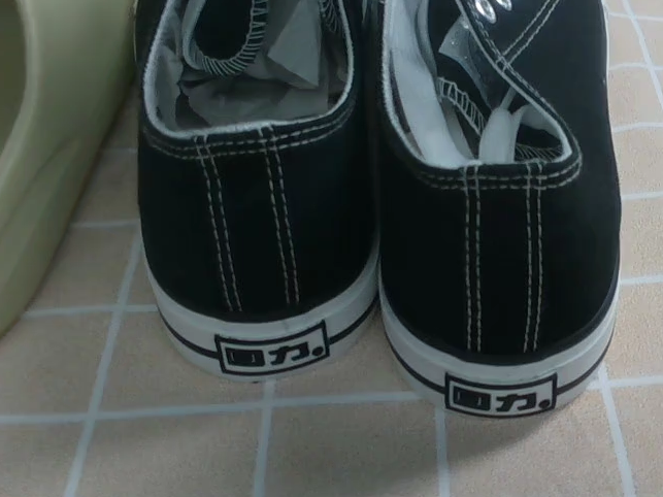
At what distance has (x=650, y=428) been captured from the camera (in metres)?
0.249

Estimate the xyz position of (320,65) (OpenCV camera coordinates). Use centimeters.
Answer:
(-0.4, -5.8, 29.8)

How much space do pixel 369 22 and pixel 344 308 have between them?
86mm

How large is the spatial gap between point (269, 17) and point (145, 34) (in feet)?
0.121

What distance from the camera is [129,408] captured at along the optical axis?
0.275 metres

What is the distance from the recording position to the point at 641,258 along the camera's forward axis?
295 millimetres

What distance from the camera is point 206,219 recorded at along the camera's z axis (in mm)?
238

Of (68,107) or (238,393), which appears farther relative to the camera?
(68,107)

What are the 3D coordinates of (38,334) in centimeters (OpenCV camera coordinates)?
(-8.6, 2.6, 29.7)

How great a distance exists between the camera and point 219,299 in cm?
25.4

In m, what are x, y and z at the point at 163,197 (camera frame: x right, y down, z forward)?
(-0.041, -0.013, 0.241)

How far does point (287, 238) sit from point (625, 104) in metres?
0.175

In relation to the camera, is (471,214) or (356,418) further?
(356,418)

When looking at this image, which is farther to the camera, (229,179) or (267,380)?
(267,380)

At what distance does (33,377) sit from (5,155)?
0.068m

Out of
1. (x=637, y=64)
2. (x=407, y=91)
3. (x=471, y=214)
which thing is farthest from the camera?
(x=637, y=64)

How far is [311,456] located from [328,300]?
0.042 m

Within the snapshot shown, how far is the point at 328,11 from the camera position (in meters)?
0.284

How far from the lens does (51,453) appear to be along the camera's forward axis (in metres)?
0.266

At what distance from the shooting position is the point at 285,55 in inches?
11.81

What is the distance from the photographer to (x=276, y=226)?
0.240 meters

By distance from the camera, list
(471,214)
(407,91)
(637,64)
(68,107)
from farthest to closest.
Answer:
(637,64), (68,107), (407,91), (471,214)

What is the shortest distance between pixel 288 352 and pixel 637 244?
0.396ft
